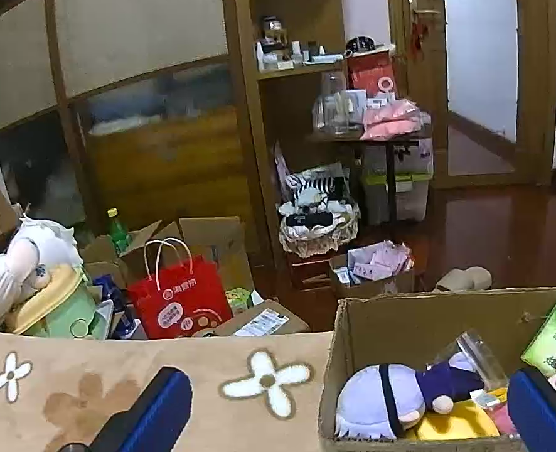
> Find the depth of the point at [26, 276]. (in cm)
69.3 centimeters
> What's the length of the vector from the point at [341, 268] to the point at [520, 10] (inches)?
63.0 inches
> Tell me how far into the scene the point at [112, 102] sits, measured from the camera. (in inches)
51.9 inches
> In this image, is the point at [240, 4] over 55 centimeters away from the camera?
yep
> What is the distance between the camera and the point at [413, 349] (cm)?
32.4 centimeters
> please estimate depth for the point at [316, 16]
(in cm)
129.3 centimeters
